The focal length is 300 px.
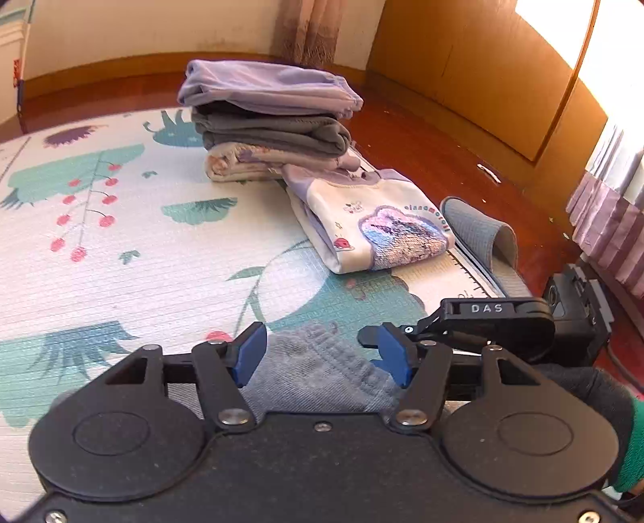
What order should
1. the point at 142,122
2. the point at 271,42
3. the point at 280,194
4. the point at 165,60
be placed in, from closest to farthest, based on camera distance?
the point at 280,194 → the point at 142,122 → the point at 165,60 → the point at 271,42

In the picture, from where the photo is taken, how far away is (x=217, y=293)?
0.960 ft

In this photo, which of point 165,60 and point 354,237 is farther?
point 165,60

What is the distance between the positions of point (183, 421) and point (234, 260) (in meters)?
0.287

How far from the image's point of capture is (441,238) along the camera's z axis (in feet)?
1.329

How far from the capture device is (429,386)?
7.1cm

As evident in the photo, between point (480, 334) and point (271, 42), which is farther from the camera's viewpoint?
point (271, 42)

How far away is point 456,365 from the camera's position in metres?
0.087

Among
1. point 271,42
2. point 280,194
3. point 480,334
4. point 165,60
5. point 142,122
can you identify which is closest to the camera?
point 480,334

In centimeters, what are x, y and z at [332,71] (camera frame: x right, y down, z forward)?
(4.6, -99.8, 137.1)

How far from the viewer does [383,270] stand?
1.242 feet

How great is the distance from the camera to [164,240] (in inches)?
12.81

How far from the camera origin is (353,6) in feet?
3.683

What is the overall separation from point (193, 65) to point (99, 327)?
1.229 ft

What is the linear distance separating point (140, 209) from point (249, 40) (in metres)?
1.216

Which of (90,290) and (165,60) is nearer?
(90,290)

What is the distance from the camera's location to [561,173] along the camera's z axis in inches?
28.57

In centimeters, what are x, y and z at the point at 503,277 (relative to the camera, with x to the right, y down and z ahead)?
(30.0, 3.0, 43.5)

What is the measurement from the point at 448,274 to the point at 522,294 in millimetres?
158

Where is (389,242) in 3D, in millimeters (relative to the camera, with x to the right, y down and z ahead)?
(81, -21, 361)

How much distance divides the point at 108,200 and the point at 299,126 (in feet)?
1.019

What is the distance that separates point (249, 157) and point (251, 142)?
0.079 feet

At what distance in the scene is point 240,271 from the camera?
1.057 ft
